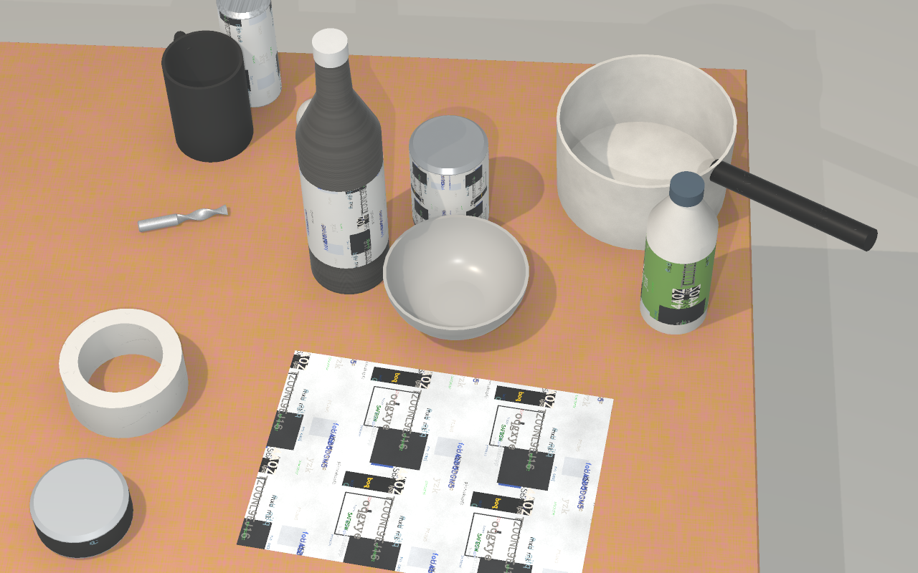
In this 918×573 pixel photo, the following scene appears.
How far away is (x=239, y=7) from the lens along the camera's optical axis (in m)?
1.97

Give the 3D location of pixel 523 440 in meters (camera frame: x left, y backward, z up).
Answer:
(-0.057, -1.817, -0.137)

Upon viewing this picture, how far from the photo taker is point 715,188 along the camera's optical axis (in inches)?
75.47

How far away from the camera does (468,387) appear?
6.080 ft

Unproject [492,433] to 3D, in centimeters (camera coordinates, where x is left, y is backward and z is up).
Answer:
(-3.0, -182.2, -13.2)

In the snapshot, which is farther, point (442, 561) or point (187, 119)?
point (187, 119)

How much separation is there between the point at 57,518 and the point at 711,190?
0.67m

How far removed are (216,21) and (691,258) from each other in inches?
59.62

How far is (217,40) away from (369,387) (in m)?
0.39

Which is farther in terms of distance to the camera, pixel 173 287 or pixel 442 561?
pixel 173 287

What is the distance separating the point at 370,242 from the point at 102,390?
278 mm

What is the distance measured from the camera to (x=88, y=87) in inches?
82.21

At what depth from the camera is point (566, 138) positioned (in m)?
2.00

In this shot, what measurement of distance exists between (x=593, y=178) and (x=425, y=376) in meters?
0.24

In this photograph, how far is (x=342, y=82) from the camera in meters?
1.73

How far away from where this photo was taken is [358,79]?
6.853ft

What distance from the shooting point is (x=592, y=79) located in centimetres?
197.4

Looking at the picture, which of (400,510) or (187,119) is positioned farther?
(187,119)

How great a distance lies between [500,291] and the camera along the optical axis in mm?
1907

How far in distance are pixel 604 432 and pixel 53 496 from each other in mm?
486

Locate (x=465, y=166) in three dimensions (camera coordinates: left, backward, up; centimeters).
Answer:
(-0.6, -187.1, 11.0)
